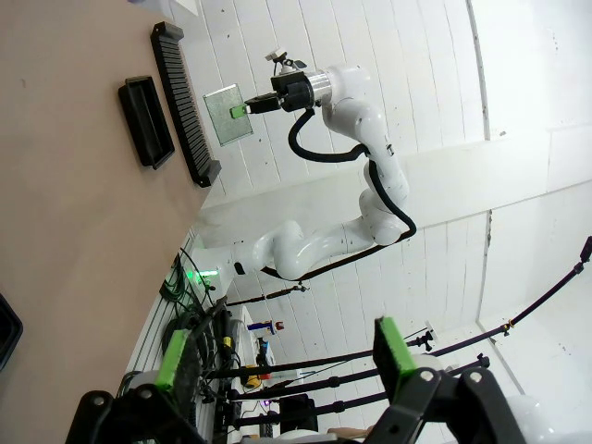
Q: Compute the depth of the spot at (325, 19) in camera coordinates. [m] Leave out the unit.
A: 1.72
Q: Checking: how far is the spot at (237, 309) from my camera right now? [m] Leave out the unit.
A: 1.46
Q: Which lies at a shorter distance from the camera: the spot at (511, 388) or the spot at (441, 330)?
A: spot at (511, 388)
